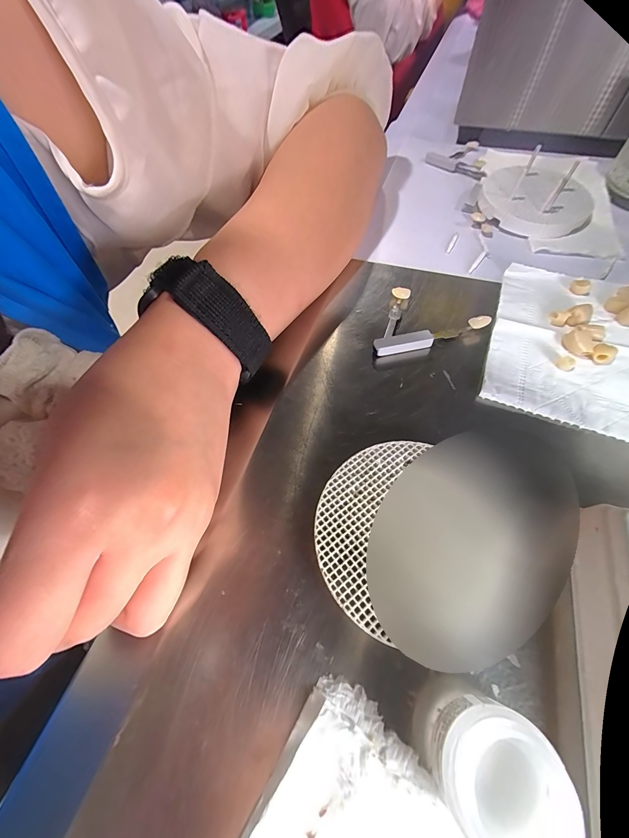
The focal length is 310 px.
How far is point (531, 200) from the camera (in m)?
0.224
